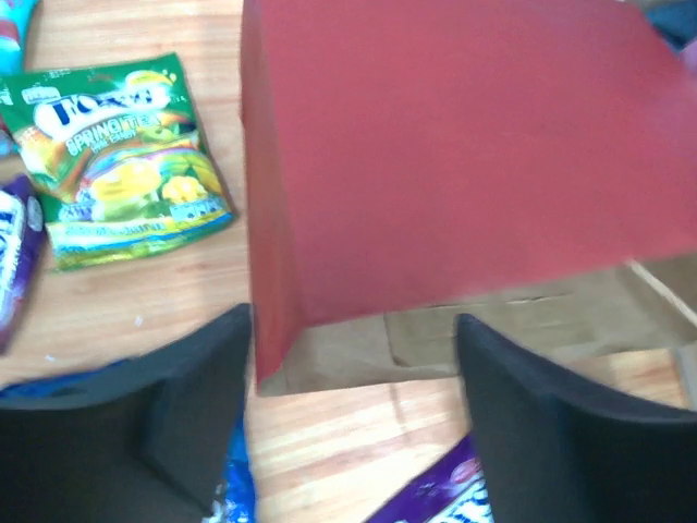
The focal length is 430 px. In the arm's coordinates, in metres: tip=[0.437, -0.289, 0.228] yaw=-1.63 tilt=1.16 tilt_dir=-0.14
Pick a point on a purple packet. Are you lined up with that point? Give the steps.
Purple packet: at (449, 495)
Where the gripper would land if lowered straight down: (304, 355)
Offset right in the image ≈ 0.115 m
Offset up in the image ≈ -0.102 m
Image right, in the arm's axes = (cos(yaw), sin(yaw)) = (cos(-1.63), sin(-1.63)) = (-0.059, -0.998)
Image up, in the arm's axes = (-sin(yaw), cos(yaw)) = (0.998, -0.059)
Move = offset right * image right + offset up * image up = 0.115 * (-0.059, -0.998) + (-0.102) * (0.998, -0.059) = (-0.109, -0.109) m
New position = tip + move = (0.437, -0.289) + (-0.109, -0.109) = (0.328, -0.398) m
Length of the move = sqrt((-0.109)^2 + (-0.109)^2) = 0.154 m
Lined up (within 0.02 m)? 0.154 >= 0.02, so no
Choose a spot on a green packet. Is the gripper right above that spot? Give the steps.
Green packet: at (107, 136)
Where the gripper would land if lowered straight down: (304, 355)
Offset right in the image ≈ -0.162 m
Offset up in the image ≈ 0.154 m
Image right, in the arm's axes = (cos(yaw), sin(yaw)) = (cos(-1.63), sin(-1.63)) = (-0.059, -0.998)
Image up, in the arm's axes = (-sin(yaw), cos(yaw)) = (0.998, -0.059)
Move = offset right * image right + offset up * image up = -0.162 * (-0.059, -0.998) + 0.154 * (0.998, -0.059) = (0.163, 0.153) m
New position = tip + move = (0.437, -0.289) + (0.163, 0.153) = (0.600, -0.136) m
Length of the move = sqrt(0.163^2 + 0.153^2) = 0.224 m
Lined up (within 0.02 m)? 0.224 >= 0.02, so no
